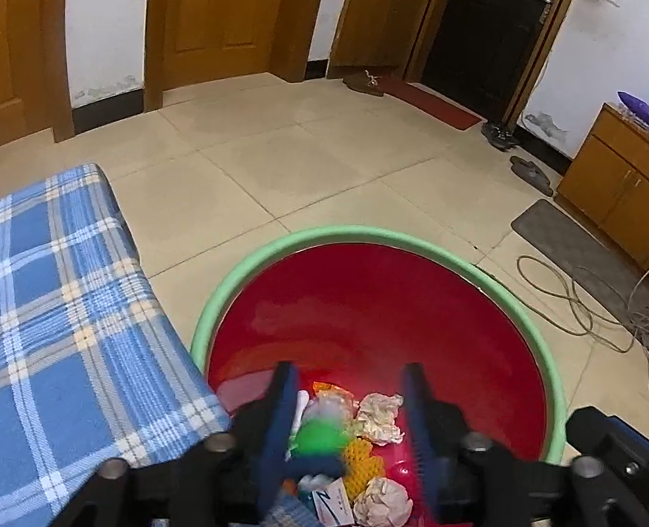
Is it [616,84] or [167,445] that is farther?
[616,84]

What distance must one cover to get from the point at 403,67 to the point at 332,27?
2.523 ft

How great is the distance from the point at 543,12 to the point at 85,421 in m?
2.63

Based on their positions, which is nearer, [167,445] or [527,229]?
[167,445]

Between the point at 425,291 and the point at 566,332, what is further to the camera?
the point at 566,332

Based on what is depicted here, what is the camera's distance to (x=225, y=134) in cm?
142.8

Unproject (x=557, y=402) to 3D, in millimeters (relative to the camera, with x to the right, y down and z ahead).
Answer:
(147, 88, 191)

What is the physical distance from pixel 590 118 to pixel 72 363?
2.39m

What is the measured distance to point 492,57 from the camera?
201.4cm

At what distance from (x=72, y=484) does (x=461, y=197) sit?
4.929 ft

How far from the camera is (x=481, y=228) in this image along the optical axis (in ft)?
4.22

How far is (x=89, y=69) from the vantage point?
3.758 feet

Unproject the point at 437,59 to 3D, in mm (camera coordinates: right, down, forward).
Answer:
(800, -1514, 2346)

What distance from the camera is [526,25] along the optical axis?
173.1 cm

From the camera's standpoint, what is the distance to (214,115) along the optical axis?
1535 mm

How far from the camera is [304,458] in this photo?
33.6 cm

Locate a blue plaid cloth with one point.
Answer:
[28,313]

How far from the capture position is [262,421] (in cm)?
8.4
